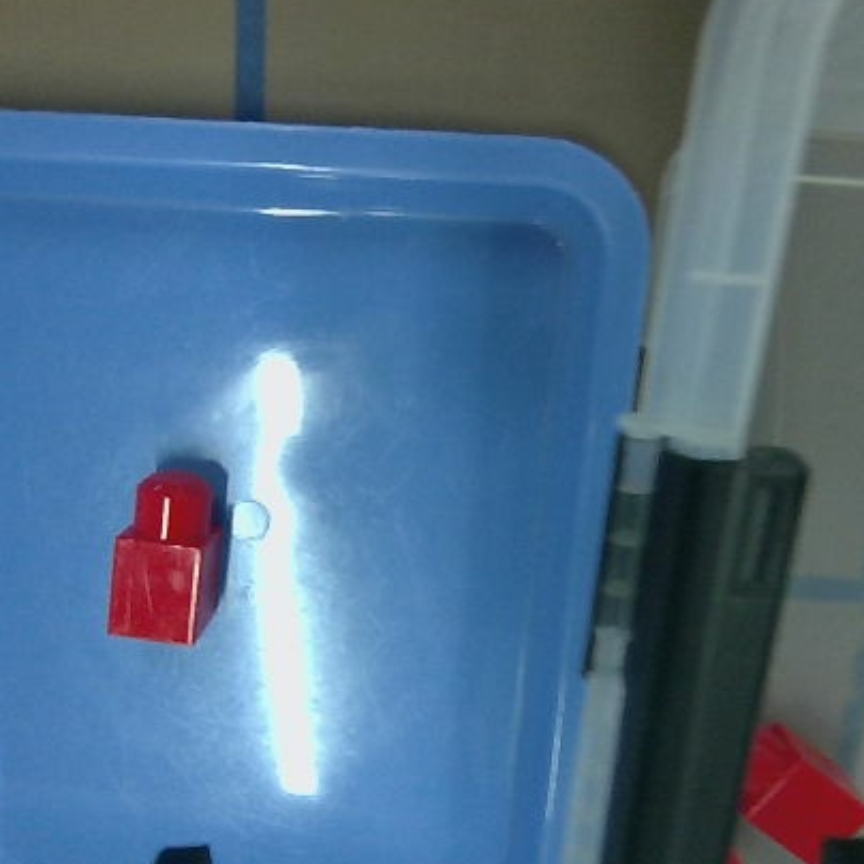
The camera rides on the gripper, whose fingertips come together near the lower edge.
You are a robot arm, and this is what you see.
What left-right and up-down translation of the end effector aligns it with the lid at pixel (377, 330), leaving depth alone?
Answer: Aiming the tool tip at the lid at pixel (377, 330) without moving forward requires 0.03 m to the left and 0.10 m up.
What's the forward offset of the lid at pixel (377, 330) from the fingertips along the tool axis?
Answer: The fingertips would draw level with the lid at pixel (377, 330) after a forward move of 0.20 m.
